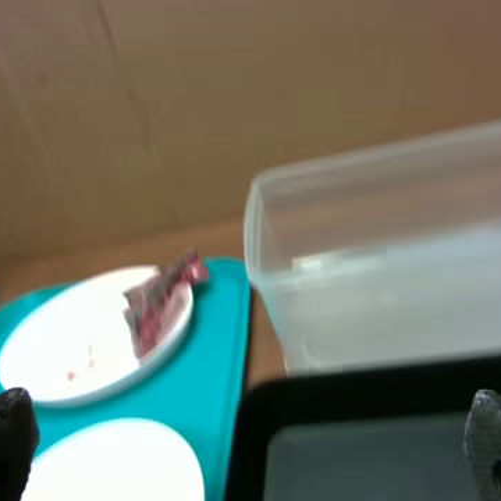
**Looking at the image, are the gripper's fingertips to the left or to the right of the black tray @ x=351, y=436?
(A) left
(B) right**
(A)

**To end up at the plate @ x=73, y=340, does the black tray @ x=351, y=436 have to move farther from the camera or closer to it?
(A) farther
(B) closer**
(A)

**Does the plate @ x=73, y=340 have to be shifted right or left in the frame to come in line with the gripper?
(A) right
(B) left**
(A)

